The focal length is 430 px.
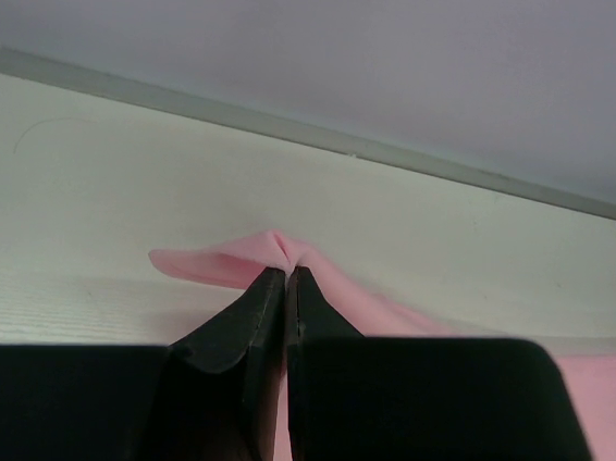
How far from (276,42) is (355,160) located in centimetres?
11.4

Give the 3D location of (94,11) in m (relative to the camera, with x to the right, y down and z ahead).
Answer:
(-0.138, -0.142, 0.269)

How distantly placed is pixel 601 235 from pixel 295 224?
36.3cm

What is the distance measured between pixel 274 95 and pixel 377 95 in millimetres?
83

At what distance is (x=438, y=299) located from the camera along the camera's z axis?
0.33 m

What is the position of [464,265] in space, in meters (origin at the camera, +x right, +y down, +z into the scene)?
(0.132, 0.030, 0.360)

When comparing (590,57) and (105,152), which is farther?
(590,57)

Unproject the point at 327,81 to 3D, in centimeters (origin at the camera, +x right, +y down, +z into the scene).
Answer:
(1.5, -11.6, 32.9)

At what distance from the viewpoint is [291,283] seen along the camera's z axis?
12.3 centimetres

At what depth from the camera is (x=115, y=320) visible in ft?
0.77

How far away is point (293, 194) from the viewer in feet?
1.05

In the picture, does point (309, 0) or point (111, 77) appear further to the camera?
point (111, 77)

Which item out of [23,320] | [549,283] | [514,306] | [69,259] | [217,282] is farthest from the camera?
[549,283]

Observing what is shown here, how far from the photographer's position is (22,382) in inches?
1.27

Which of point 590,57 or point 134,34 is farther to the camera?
point 590,57

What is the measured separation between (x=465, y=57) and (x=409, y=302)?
0.19 metres

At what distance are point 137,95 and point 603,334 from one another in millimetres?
455

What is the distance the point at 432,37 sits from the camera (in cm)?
29.6

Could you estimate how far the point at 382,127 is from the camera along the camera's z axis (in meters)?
0.38

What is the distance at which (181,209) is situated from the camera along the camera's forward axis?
10.94 inches

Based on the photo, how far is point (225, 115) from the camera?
1.099ft

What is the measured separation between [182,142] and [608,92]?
34.7 cm

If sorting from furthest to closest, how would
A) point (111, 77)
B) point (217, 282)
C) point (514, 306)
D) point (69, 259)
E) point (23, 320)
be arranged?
point (514, 306) > point (111, 77) > point (217, 282) > point (69, 259) > point (23, 320)
